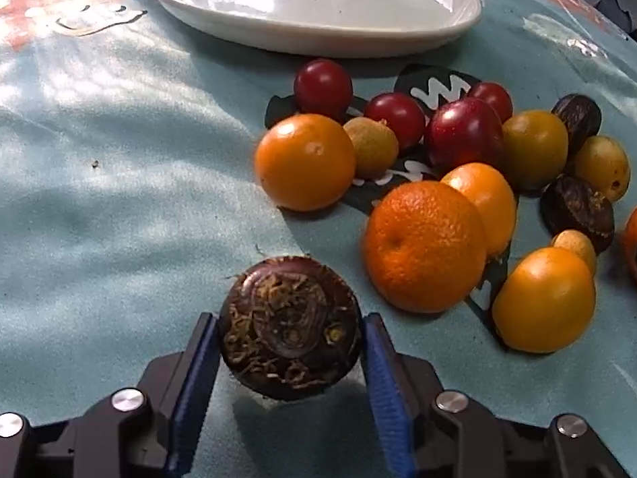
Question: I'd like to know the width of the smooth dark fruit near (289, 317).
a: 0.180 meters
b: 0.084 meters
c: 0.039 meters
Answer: c: 0.039 meters

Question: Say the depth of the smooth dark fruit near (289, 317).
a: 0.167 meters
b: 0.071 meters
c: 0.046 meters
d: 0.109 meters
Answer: d: 0.109 meters

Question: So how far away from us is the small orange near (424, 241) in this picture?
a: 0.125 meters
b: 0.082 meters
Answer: a: 0.125 meters

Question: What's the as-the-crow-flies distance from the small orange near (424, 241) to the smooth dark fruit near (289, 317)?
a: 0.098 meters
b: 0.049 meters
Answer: b: 0.049 meters

